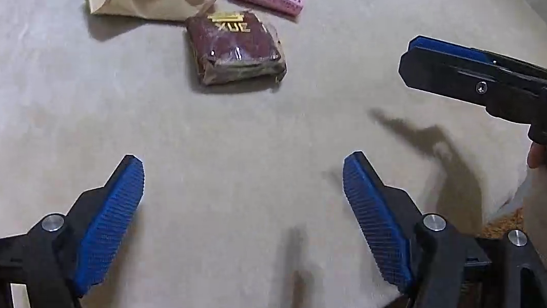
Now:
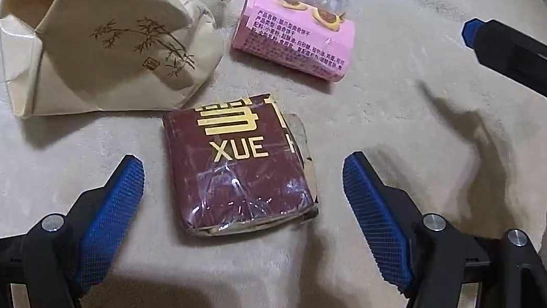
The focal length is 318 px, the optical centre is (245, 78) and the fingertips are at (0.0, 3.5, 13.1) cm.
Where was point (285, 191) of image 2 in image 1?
[261, 48]
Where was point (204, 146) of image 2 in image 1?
[212, 24]
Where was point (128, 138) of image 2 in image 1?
[162, 37]
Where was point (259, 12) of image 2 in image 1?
out of view
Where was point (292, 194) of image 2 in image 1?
[266, 50]
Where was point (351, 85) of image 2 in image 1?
[311, 21]
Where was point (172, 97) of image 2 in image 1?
[190, 11]
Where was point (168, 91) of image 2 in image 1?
[188, 6]
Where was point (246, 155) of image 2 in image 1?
[236, 29]
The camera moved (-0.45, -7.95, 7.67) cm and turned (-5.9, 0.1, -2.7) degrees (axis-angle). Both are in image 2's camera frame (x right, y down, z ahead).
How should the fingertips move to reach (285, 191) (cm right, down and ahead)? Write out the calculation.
In image 1: (261, 48)
Lens distortion: small
Without the rotation = (261, 48) rotated by (5.9, -0.1, 2.7) degrees = (263, 15)
Parallax in y = 15 - 191 = -176 px
Pixels from centre = 15 - 78 = -63 px
Depth = (focal length × move down - pixels from centre × move ahead) / parallax = (318 × (-7.95) - (-63) × 7.67) / (-176) = (-2528.1 - (-483.21)) / (-176) = -2044.89 / (-176) = 11.6 cm
Right of the camera ≈ 1.5 cm
Down from the camera ≈ 4.3 cm
From the fingertips = (right, down, depth) - fingertips = (1.5, 4.3, 11.6) - (0.0, 3.5, 13.1) = (1.5, 0.8, -1.5) cm
Is that point where the fingertips would close? yes
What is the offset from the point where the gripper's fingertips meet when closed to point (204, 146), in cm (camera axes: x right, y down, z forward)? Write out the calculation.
In image 1: (212, 24)
Lens distortion: small
Without the rotation = (212, 24) rotated by (5.9, -0.1, 2.7) degrees = (214, -12)
Parallax in y = -12 - 146 = -158 px
Pixels from centre = -12 - 78 = -90 px
Depth = (focal length × move down - pixels from centre × move ahead) / parallax = (318 × (-7.95) - (-90) × 7.67) / (-158) = (-2528.1 - (-690.3)) / (-158) = -1837.8 / (-158) = 11.6 cm
Right of the camera = (x - centre x) × depth / focal length = (204 - 245) × 11.6 / 318 = -1.5 cm
Down from the camera = (y - centre y) × depth / focal length = (146 - 78) × 11.6 / 318 = 2.5 cm
From the fingertips = (right, down, depth) - fingertips = (-1.5, 2.5, 11.6) - (0.0, 3.5, 13.1) = (-1.5, -1.0, -1.5) cm
Is that point where the fingertips would close? maybe
